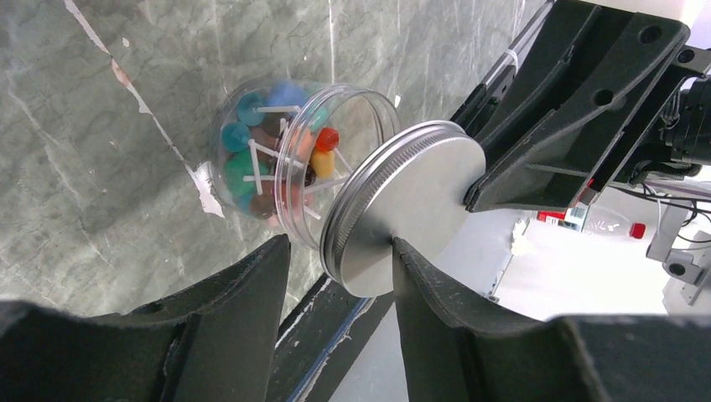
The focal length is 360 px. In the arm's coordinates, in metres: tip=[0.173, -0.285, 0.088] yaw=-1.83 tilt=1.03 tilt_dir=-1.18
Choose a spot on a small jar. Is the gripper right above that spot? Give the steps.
Small jar: pixel (297, 129)
Going straight down, the gripper lands at: (339, 245)
Error right in the picture ≈ -0.001 m
Error up in the picture ≈ 0.045 m
Picture right, in the arm's axes = (cos(yaw), sin(yaw)) = (cos(-1.83), sin(-1.83)) = (-0.256, -0.967)
Picture up, in the arm's axes = (-sin(yaw), cos(yaw)) = (0.967, -0.256)
Move = error right * picture right + error up * picture up = -0.001 * (-0.256, -0.967) + 0.045 * (0.967, -0.256) = (0.044, -0.011) m
Goal = tip + move = (0.173, -0.285) + (0.044, -0.011) = (0.217, -0.296) m
Length of the move = sqrt(0.044^2 + (-0.011)^2) = 0.045 m
Lined up (within 0.02 m)? 0.045 >= 0.02, so no
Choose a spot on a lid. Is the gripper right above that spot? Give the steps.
Lid: pixel (401, 194)
Going straight down, the gripper lands at: (339, 245)
Error right in the picture ≈ 0.006 m
Error up in the picture ≈ 0.025 m
Picture right, in the arm's axes = (cos(yaw), sin(yaw)) = (cos(-1.83), sin(-1.83)) = (-0.256, -0.967)
Picture up, in the arm's axes = (-sin(yaw), cos(yaw)) = (0.967, -0.256)
Move = error right * picture right + error up * picture up = 0.006 * (-0.256, -0.967) + 0.025 * (0.967, -0.256) = (0.023, -0.012) m
Goal = tip + move = (0.173, -0.285) + (0.023, -0.012) = (0.196, -0.297) m
Length of the move = sqrt(0.023^2 + (-0.012)^2) = 0.026 m
Lined up (within 0.02 m)? 0.026 >= 0.02, so no
